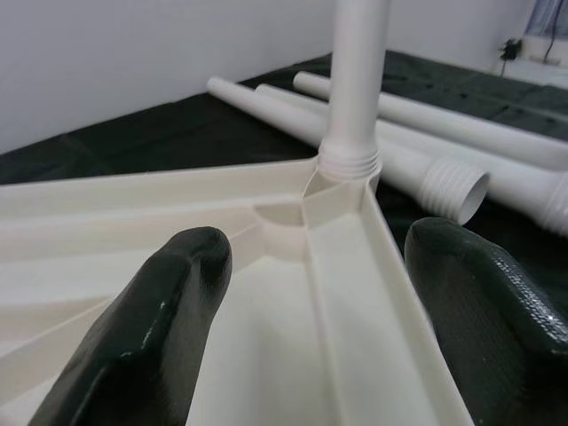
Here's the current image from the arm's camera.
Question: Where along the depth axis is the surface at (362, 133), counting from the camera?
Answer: ~28.2 centimetres

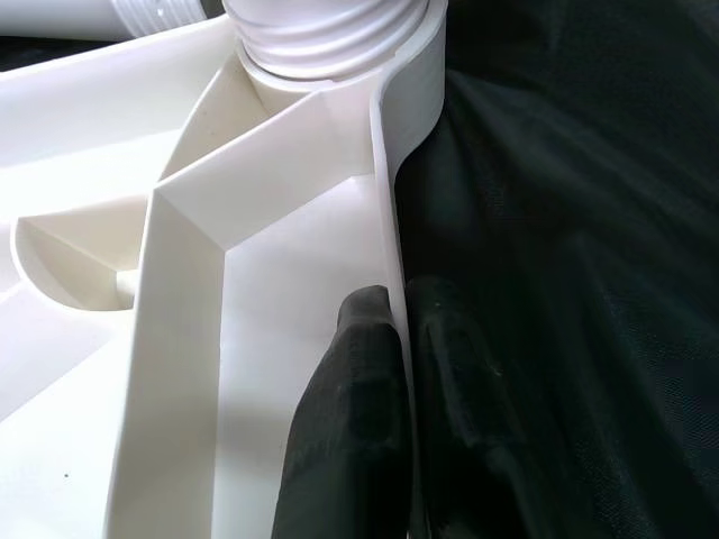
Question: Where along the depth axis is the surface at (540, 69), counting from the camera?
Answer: ~13.6 centimetres

